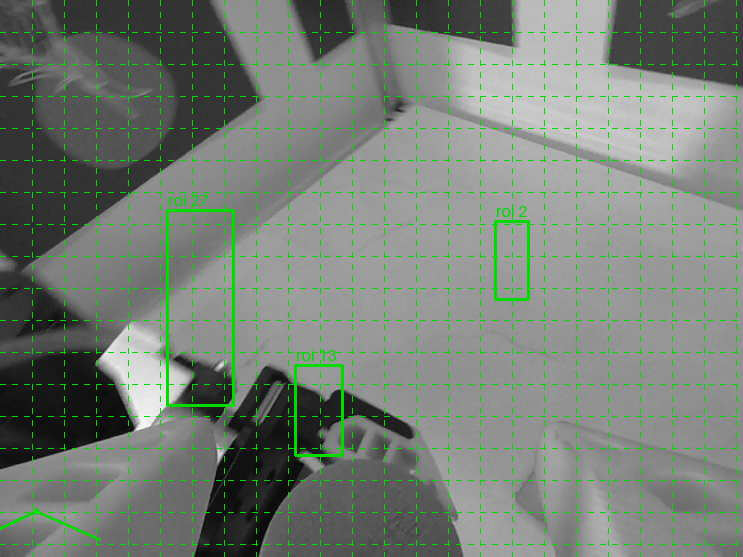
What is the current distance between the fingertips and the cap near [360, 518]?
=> around 33 millimeters
